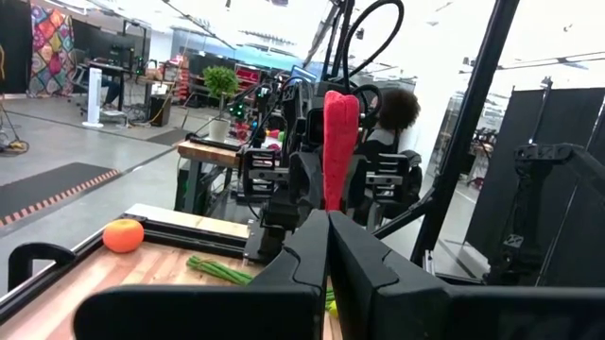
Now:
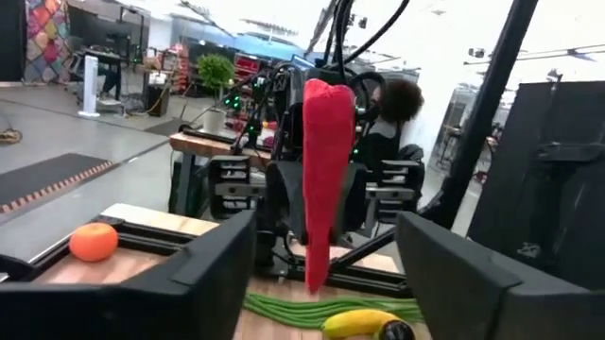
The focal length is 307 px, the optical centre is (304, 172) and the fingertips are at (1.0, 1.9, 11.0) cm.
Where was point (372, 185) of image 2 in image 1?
[371, 173]
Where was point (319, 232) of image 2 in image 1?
[333, 201]
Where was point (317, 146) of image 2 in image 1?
[334, 137]
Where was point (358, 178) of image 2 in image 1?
[360, 166]
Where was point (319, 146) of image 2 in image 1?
[335, 137]
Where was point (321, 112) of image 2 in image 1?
[337, 114]
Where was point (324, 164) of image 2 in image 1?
[338, 151]
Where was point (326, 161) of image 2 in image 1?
[339, 149]
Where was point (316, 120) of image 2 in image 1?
[333, 119]
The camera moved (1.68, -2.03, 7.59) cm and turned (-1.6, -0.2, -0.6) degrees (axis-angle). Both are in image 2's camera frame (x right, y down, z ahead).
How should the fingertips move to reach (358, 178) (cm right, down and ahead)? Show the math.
Match in image 1: (360, 166)
Lens distortion: small
With the camera's turn undone = (360, 166) rotated by (1.6, 0.2, 0.6) degrees = (361, 158)
Parallax in y = 158 - 178 = -20 px
Pixels from centre = 158 - 172 = -14 px
Depth = (focal length × move down - pixels from centre × move ahead) / parallax = (307 × (-2.03) - (-14) × 7.59) / (-20) = (-623.21 - (-106.26)) / (-20) = -516.95 / (-20) = 25.8 cm
Right of the camera = (x - centre x) × depth / focal length = (358 - 304) × 25.8 / 307 = 4.5 cm
Down from the camera = (y - centre y) × depth / focal length = (178 - 172) × 25.8 / 307 = 0.5 cm
From the fingertips = (right, down, depth) - fingertips = (4.5, 0.5, 25.8) - (1.0, 1.9, 11.0) = (3.5, -1.4, 14.8) cm
If I closed now, would that point be between the fingertips? no
